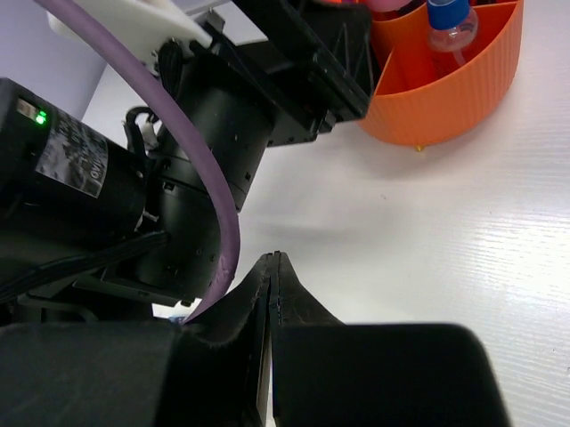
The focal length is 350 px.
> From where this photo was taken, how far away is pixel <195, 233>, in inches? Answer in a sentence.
The range from the camera to pixel <195, 233> is 6 in.
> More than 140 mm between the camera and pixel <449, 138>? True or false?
true
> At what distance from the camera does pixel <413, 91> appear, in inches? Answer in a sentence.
Pixel <413, 91> lies at roughly 9 in from the camera.
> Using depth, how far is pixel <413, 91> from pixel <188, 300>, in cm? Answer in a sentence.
Going straight from pixel <413, 91> to pixel <188, 300> covers 20 cm.
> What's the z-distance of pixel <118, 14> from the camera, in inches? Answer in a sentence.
Pixel <118, 14> is at a depth of 6 in.
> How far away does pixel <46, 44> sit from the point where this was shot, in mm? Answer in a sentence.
The estimated depth of pixel <46, 44> from the camera is 689 mm.
